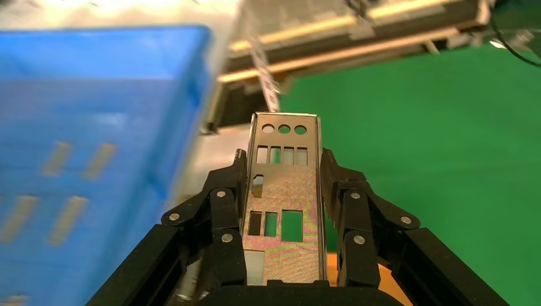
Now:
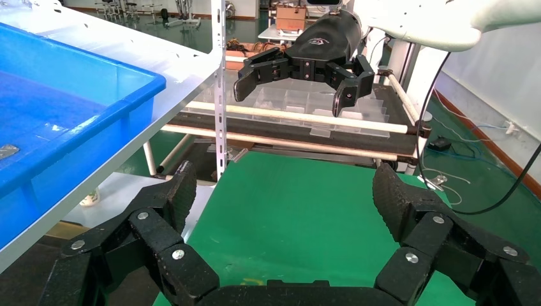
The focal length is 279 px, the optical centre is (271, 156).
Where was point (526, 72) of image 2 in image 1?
out of view
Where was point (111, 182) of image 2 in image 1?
hidden
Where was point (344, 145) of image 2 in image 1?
[392, 38]
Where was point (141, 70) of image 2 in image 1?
[180, 28]
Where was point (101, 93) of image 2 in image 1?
[150, 67]
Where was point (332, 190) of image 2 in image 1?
[397, 90]
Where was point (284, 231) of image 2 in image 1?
[361, 145]
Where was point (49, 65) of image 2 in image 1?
[92, 56]
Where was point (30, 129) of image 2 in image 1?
[111, 124]
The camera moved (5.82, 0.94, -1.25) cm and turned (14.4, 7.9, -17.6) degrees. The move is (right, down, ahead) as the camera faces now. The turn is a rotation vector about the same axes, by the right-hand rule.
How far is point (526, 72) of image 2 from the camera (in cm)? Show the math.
Same point in image 1: out of view, so can't triangulate
Depth by eye: about 231.4 cm
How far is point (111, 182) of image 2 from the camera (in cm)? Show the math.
Same point in image 1: hidden, so can't triangulate
Depth by eye: about 87.2 cm
